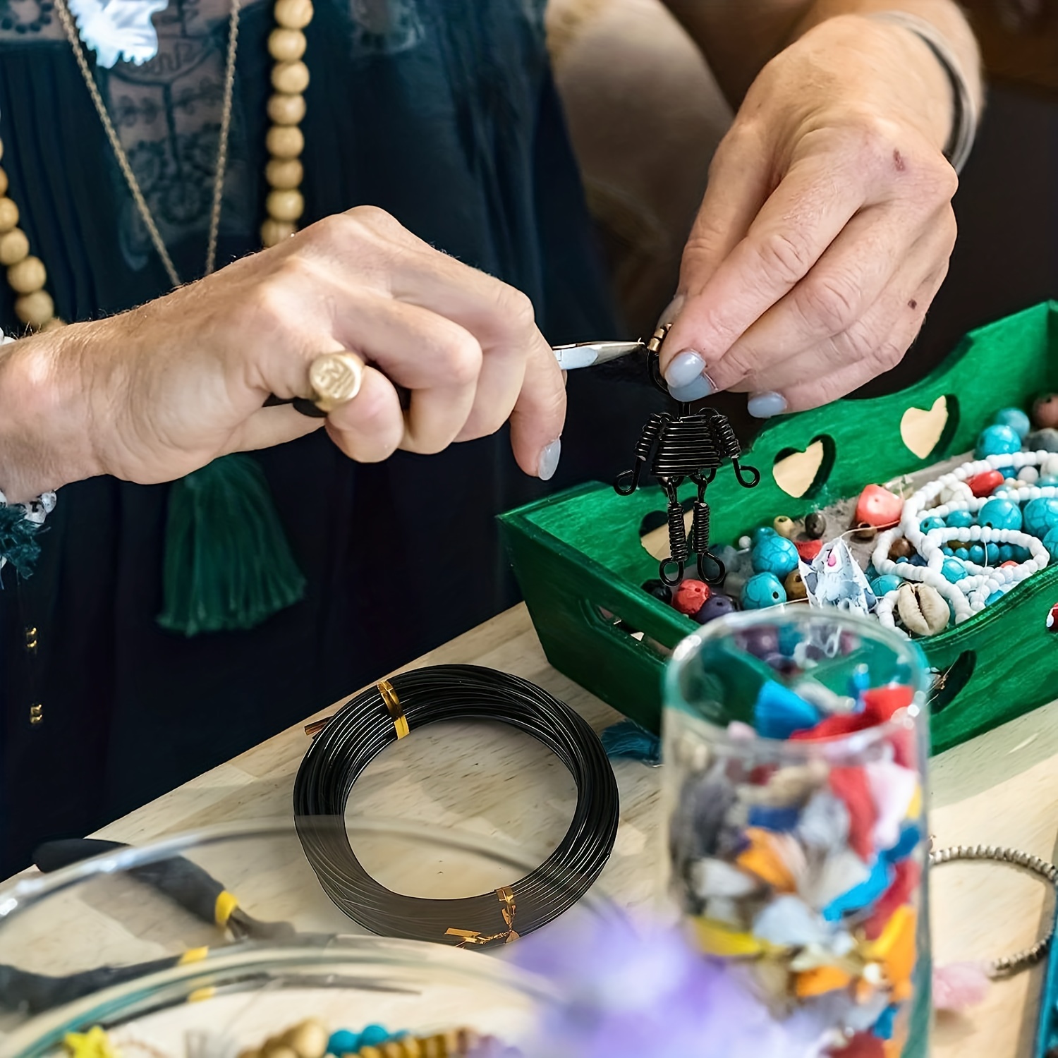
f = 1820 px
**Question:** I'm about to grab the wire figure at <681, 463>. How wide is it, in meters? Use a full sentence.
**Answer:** Measured across, the wire figure at <681, 463> comes to 0.046 meters.

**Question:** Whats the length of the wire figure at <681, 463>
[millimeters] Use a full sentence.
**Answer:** Along its longest axis, the wire figure at <681, 463> measures 83 millimeters.

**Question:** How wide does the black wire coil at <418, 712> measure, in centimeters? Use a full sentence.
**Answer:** The true width of the black wire coil at <418, 712> is 9.3 centimeters.

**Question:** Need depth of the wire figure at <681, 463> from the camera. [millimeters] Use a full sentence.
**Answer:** From the lens, the wire figure at <681, 463> is about 590 millimeters away.

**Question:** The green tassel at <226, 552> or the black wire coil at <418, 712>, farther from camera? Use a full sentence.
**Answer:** Of the green tassel at <226, 552> and the black wire coil at <418, 712>, the one sitting further away is the green tassel.

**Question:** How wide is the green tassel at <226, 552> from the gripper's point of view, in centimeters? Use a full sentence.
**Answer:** The span of the green tassel at <226, 552> from edge to edge is 4.8 centimeters.

